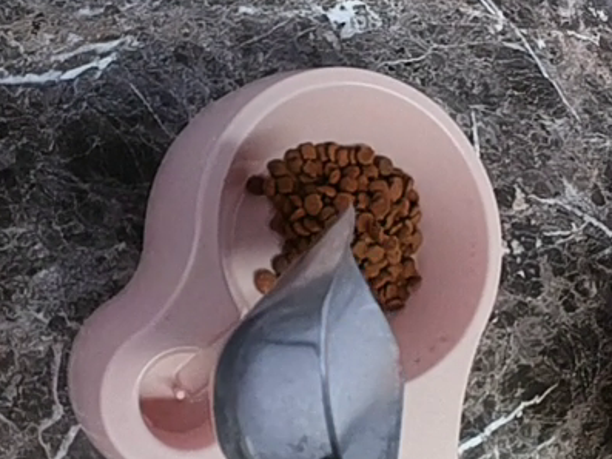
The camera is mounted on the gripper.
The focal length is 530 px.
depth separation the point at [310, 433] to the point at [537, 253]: 8 in
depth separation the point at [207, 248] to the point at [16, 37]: 1 in
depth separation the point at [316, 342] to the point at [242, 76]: 6 in
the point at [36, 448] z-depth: 7 in
